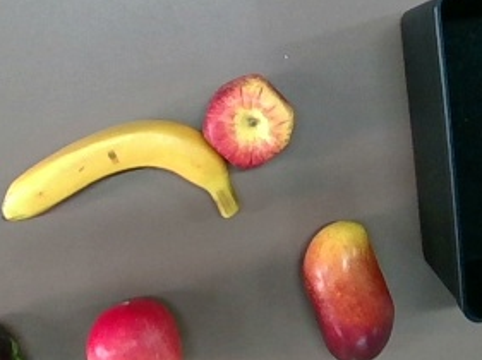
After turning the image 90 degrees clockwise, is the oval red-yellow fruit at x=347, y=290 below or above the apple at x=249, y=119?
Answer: below
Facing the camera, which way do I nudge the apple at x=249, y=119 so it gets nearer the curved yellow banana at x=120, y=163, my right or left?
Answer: right
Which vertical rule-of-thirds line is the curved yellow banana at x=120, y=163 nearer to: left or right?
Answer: left
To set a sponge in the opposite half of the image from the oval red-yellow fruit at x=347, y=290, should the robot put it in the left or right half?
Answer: left
